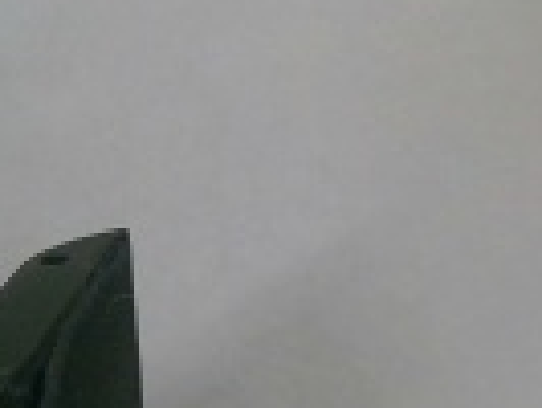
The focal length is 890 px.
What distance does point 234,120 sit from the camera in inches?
6.88

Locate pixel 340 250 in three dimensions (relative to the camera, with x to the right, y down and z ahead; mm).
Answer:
(13, 9, 165)

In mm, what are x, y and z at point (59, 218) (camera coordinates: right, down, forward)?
(-35, 3, 150)

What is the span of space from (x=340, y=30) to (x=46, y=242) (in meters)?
0.09

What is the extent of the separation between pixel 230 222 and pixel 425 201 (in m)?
0.04

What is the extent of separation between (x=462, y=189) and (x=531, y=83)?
0.04 metres

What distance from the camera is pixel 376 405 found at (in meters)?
0.15

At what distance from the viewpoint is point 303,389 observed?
0.14 m

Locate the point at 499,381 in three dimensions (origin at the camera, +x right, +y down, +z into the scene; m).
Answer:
(0.042, 0.033, 0.159)

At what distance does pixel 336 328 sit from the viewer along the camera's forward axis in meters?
0.15

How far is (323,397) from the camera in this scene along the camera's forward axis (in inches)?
5.74

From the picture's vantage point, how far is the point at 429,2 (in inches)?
8.52

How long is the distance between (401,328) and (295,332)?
2.1cm

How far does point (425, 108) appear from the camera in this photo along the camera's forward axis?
0.19m

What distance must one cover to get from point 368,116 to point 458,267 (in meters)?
0.04

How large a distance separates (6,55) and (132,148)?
0.03 metres

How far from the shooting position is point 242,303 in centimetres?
15.2

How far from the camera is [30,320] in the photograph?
0.08 metres
